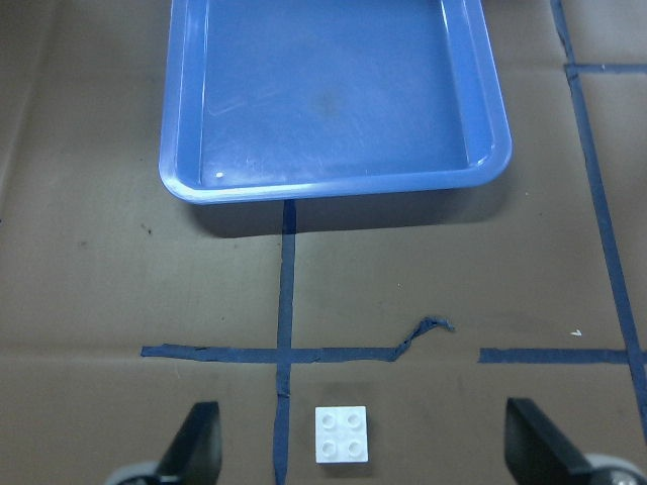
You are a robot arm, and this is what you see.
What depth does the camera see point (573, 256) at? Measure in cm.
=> about 34.3 centimeters
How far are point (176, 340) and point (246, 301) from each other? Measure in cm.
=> about 5.5 centimeters
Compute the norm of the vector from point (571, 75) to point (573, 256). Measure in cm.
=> about 16.7 centimeters
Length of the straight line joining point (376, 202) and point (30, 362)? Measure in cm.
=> about 27.6 centimeters
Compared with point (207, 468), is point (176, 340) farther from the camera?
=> yes
